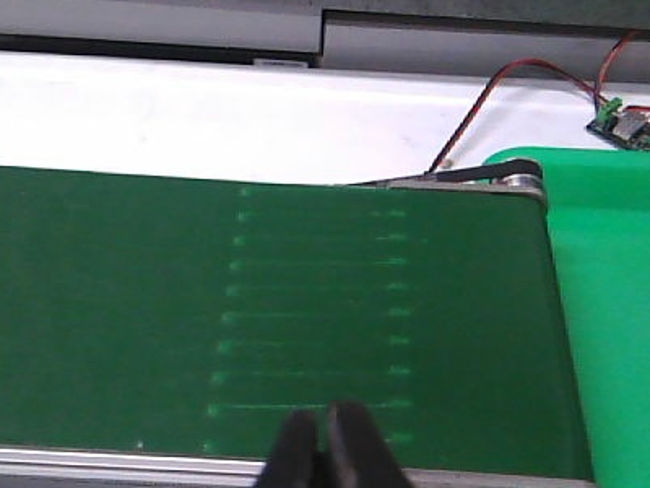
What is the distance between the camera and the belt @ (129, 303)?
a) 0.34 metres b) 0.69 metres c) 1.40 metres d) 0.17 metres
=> a
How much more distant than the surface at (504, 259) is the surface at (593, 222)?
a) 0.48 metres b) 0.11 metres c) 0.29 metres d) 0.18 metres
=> b
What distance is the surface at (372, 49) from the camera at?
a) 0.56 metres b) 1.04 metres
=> a
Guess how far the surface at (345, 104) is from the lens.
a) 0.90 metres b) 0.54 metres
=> b
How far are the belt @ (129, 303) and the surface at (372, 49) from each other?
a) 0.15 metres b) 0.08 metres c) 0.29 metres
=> c
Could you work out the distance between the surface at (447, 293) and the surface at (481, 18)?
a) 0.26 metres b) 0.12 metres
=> a
